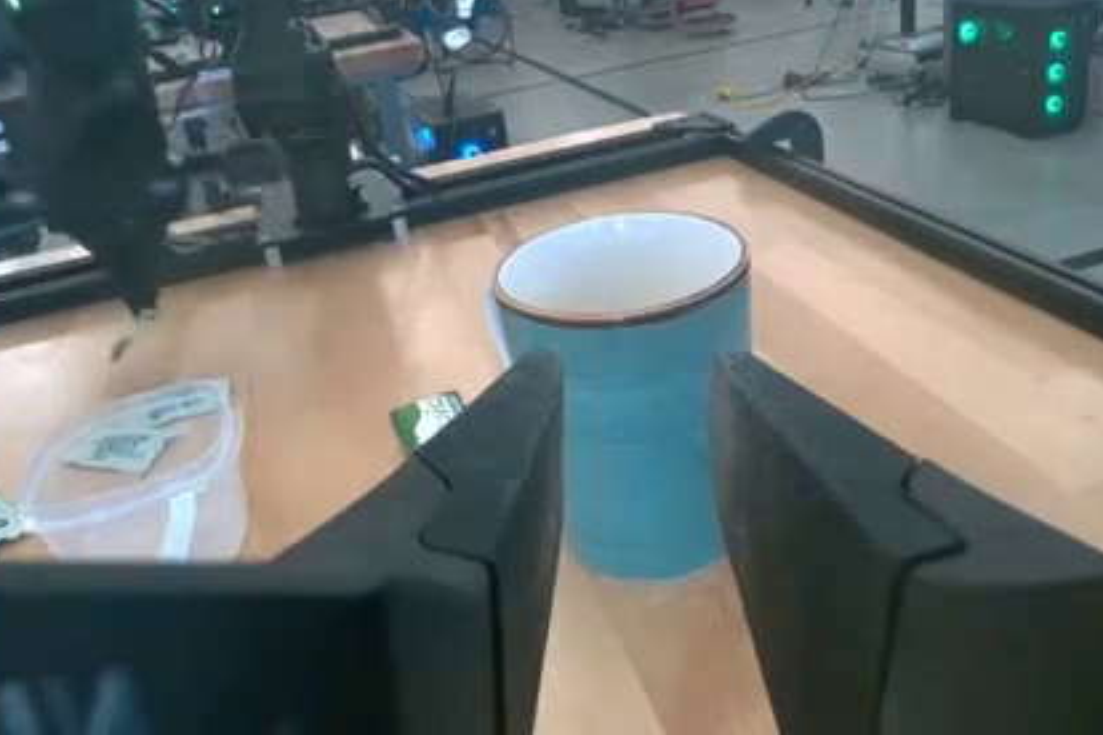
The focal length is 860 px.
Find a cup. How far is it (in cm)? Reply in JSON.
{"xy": [622, 291], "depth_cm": 29.4}
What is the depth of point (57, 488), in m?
0.389
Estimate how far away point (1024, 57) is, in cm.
336.1
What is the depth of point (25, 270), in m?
0.734
